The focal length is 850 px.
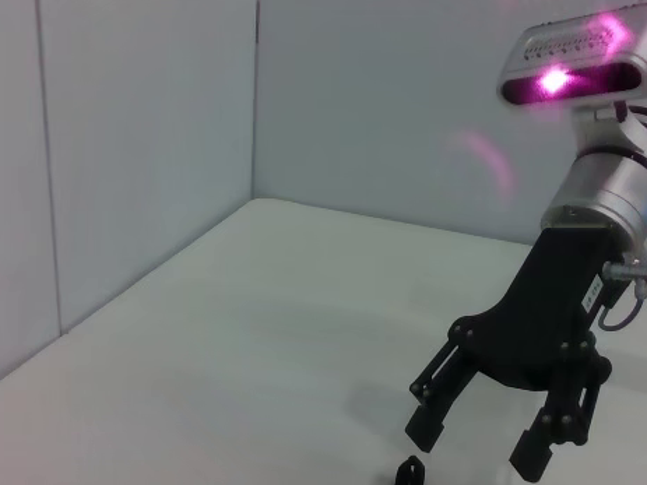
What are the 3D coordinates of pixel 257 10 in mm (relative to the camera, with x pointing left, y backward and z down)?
(73, -962, -257)

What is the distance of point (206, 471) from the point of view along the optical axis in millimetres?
554

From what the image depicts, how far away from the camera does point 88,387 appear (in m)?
0.634

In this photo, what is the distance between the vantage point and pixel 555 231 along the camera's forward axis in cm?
51.0

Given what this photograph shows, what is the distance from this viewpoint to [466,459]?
0.590m

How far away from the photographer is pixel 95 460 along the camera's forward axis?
556 millimetres

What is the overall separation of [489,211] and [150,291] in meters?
0.402

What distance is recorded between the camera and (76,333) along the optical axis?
0.708m

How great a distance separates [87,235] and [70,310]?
64 mm

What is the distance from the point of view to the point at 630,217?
0.499 meters

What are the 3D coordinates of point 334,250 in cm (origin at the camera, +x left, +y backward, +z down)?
(-1.2, -91.4, 0.9)

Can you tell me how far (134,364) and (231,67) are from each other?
15.10 inches

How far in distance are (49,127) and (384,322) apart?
1.083ft

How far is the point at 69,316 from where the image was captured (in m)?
0.711

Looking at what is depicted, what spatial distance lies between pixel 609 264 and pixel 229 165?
0.565m

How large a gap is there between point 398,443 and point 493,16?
488mm

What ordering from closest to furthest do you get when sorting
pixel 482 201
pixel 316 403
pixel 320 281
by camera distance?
pixel 316 403
pixel 320 281
pixel 482 201

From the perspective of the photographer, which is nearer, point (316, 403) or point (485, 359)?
point (485, 359)

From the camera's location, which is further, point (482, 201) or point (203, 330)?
point (482, 201)

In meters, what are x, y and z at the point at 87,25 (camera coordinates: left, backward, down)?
(0.179, -0.662, -0.164)

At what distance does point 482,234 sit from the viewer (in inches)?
38.85

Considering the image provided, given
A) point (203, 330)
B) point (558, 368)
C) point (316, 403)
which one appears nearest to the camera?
point (558, 368)

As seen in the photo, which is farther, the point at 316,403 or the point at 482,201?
the point at 482,201
